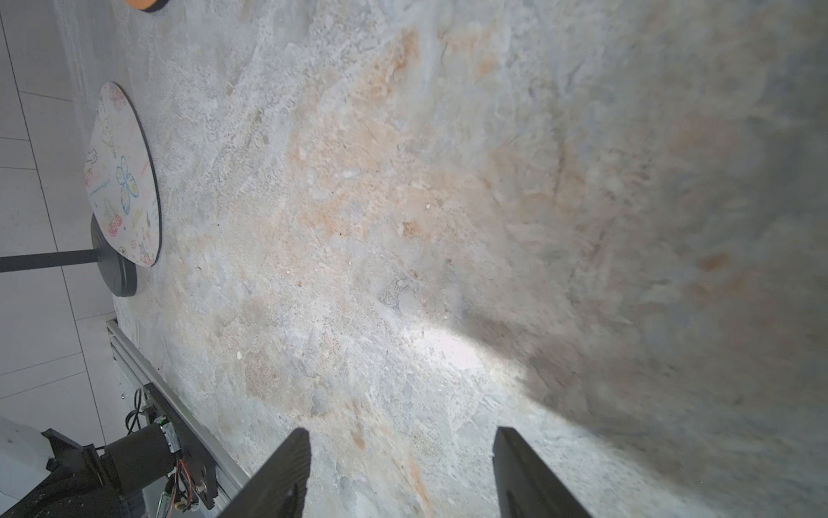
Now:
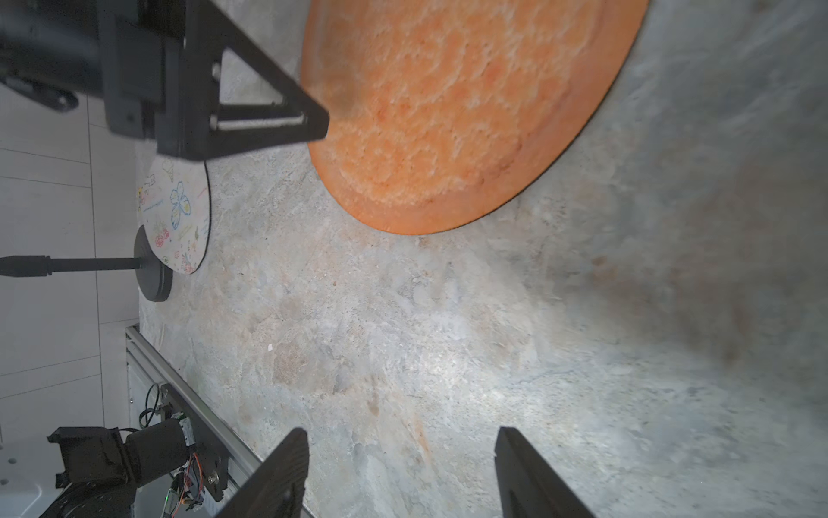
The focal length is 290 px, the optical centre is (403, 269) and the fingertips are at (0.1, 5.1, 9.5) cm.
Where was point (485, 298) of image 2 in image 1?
[503, 314]
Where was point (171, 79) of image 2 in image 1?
out of view
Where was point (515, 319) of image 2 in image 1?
[551, 349]
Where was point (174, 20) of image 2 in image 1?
out of view
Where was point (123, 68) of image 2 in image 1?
out of view
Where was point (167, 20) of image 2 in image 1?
out of view
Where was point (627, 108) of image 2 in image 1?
out of view
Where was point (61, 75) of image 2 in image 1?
out of view
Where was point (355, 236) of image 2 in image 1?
[318, 221]
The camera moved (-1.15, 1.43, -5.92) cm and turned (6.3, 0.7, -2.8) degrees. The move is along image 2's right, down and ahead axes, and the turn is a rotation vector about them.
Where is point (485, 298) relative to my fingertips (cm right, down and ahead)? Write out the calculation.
Same point in image 1: (503, 314)
Lens distortion: small
Without the rotation = (503, 314) rotated by (-6.3, -0.7, 2.8) degrees = (498, 352)
Shift in y = 352 − 298 = 54 px
Pixels from centre = 352 − 269 = 83 px
Depth = (focal length × move down − pixels from centre × move ahead) / shift = (290 × 1.43 − 83 × (-5.92)) / 54 = (414.7 − (-491.36)) / 54 = 906.06 / 54 = 16.8 cm
Right of the camera ≈ 4.7 cm
Down from the camera ≈ 1.5 cm
Offset = (right, down, depth) − fingertips = (4.7, 1.5, 16.8) − (0.1, 5.1, 9.5) = (4.6, -3.6, 7.3) cm
If I closed now, would that point be between the fingertips? no
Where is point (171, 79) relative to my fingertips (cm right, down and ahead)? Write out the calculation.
Same point in image 1: out of view, so can't triangulate
Depth ≈ 14.2 cm
Right of the camera ≈ -11.4 cm
Down from the camera ≈ -8.7 cm
Offset = (right, down, depth) − fingertips = (-11.4, -8.7, 14.2) − (0.1, 5.1, 9.5) = (-11.5, -13.8, 4.7) cm
If I closed now, would that point be between the fingertips? no
